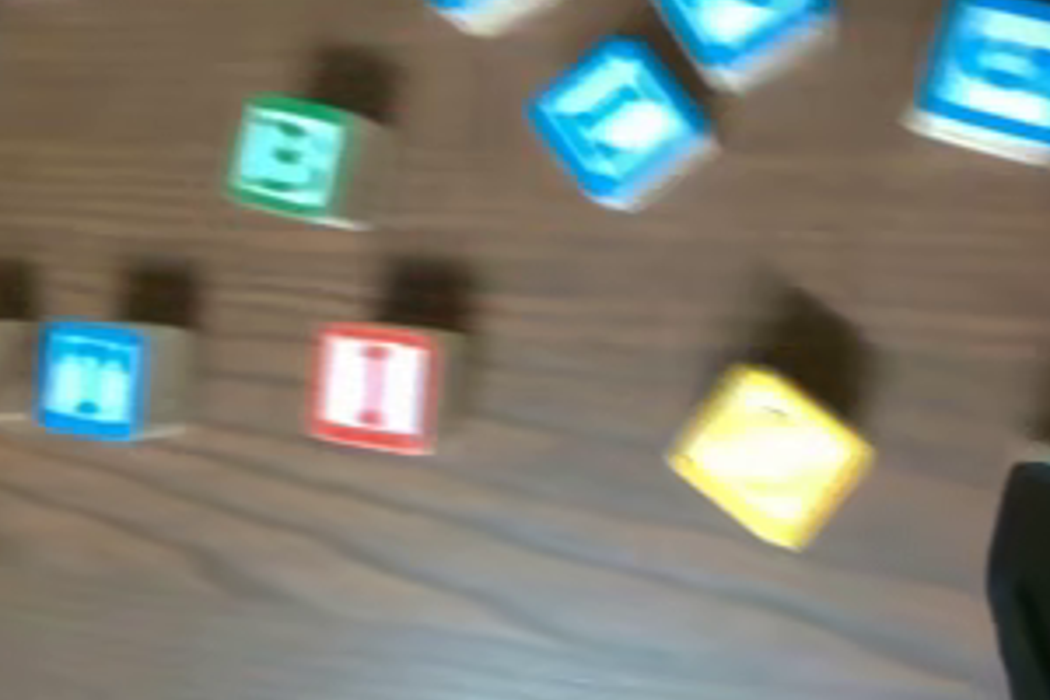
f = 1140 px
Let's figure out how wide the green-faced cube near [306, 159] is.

Best guess: 3.8 cm.

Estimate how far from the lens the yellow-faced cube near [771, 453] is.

That's 25.2 cm.

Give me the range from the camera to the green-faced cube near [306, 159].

Depth: 29.9 cm.

